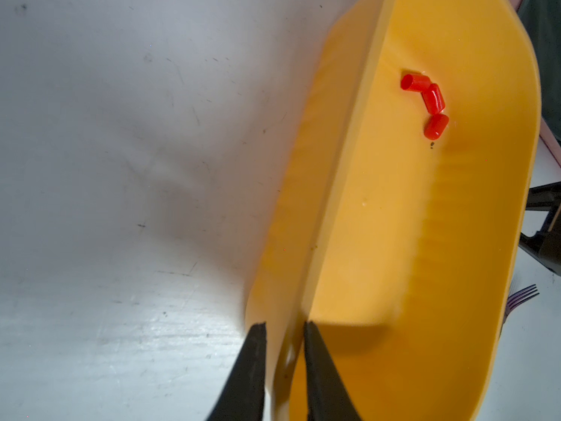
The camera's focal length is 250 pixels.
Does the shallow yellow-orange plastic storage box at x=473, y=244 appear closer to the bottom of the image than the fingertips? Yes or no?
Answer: No.
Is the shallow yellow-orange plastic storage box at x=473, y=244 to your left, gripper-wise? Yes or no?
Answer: no
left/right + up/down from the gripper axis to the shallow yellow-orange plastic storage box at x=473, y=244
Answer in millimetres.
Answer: Right: 135 millimetres and down: 25 millimetres.
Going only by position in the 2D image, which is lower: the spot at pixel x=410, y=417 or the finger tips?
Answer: The spot at pixel x=410, y=417.
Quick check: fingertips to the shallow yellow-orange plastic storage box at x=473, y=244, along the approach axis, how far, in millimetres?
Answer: 83 millimetres.
